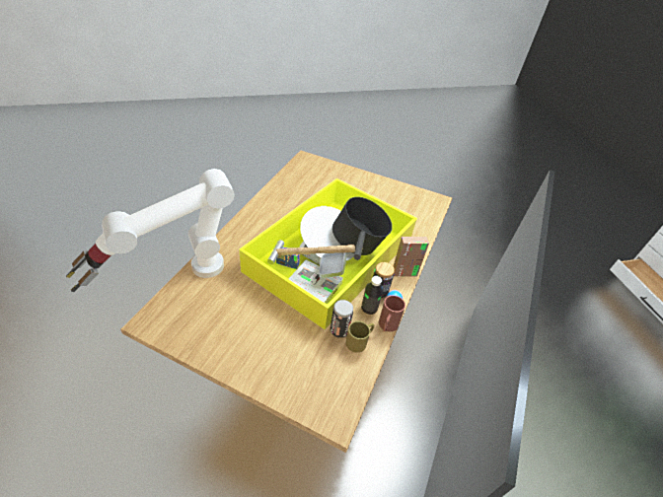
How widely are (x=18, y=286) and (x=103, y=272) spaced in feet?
1.455

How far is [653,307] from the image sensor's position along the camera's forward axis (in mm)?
2402

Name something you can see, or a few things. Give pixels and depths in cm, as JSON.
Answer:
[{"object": "mug", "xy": [358, 332], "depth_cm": 140.6}, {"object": "box", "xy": [315, 282], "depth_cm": 152.1}, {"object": "pot", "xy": [364, 219], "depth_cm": 169.9}, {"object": "hammer", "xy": [307, 250], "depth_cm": 147.9}]

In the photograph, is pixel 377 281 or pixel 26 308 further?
pixel 26 308

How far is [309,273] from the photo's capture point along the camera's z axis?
154.9cm

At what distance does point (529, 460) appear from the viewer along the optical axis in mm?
1870

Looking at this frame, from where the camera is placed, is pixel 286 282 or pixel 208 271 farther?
pixel 208 271

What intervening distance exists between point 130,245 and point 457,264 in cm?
201.8

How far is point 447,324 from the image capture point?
2.348 m

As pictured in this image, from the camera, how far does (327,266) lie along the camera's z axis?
4.942 ft

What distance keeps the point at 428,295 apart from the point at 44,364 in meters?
2.042

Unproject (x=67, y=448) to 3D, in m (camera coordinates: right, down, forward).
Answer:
(-1.105, 0.836, 1.684)

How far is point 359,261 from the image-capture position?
5.463 ft

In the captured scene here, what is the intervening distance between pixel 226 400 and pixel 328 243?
909 millimetres

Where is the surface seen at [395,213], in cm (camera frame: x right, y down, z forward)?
(25.9, -14.4, 175.0)

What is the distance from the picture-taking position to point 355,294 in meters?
1.517

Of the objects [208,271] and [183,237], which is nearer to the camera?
[208,271]

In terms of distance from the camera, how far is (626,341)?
2390 mm
